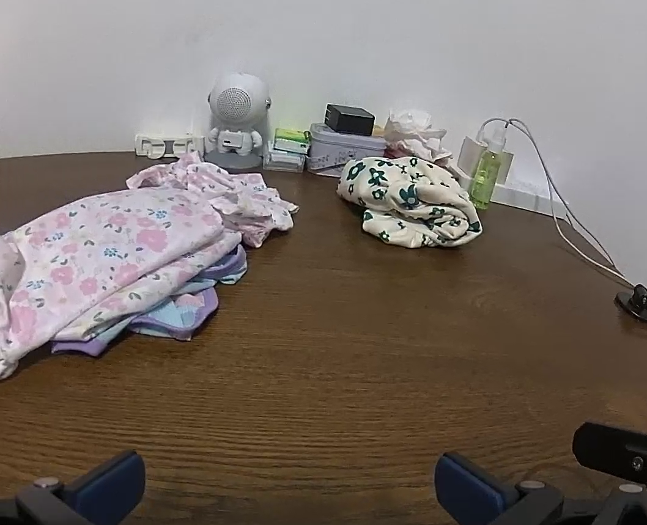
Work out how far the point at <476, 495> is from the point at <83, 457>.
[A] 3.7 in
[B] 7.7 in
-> [B] 7.7 in
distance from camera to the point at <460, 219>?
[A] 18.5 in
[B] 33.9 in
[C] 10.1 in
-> [A] 18.5 in
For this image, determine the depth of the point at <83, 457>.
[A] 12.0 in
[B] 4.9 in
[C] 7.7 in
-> [C] 7.7 in
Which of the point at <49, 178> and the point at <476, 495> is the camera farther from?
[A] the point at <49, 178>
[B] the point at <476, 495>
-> [A] the point at <49, 178>
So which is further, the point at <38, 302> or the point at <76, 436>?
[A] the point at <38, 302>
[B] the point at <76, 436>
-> [A] the point at <38, 302>
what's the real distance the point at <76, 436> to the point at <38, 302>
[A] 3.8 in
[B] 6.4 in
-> [A] 3.8 in
